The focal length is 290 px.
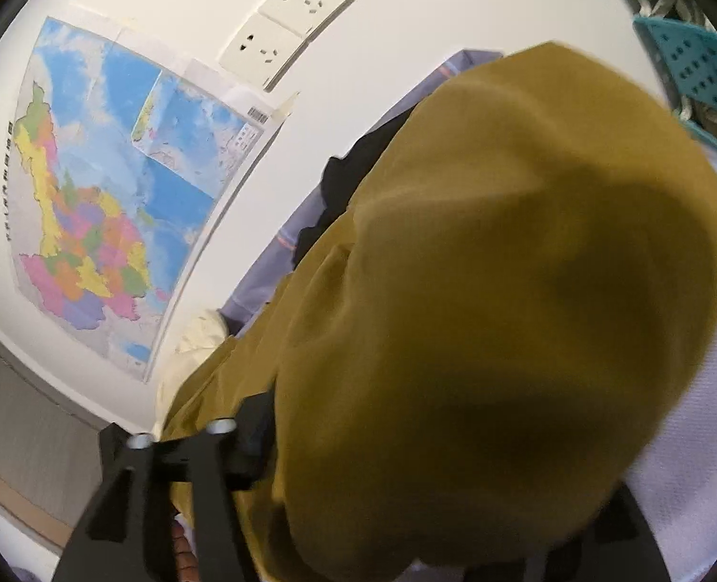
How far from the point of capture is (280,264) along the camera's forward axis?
0.46 meters

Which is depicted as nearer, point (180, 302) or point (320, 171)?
point (320, 171)

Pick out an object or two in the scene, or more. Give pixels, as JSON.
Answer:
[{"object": "coloured wall map", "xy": [116, 187]}]

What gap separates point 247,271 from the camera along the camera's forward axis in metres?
0.49

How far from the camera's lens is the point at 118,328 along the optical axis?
0.55 metres

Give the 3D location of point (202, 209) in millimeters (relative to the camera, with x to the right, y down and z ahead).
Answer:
(-245, -129, 400)

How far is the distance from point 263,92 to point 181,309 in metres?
0.45

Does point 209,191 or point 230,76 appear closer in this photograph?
point 230,76

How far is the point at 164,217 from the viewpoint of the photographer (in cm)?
39.3

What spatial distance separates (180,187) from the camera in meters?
0.37

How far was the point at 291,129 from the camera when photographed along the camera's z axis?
1.125 ft

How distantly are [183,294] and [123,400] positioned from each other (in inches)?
28.87

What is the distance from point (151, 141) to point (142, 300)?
1.141 feet

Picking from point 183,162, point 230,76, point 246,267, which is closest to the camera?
point 230,76

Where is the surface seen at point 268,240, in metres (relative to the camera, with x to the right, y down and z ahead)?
(-0.147, -0.083, 0.460)

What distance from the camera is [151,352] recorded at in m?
0.62

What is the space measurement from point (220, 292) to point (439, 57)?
538 mm

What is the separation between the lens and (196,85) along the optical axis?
27.1 centimetres
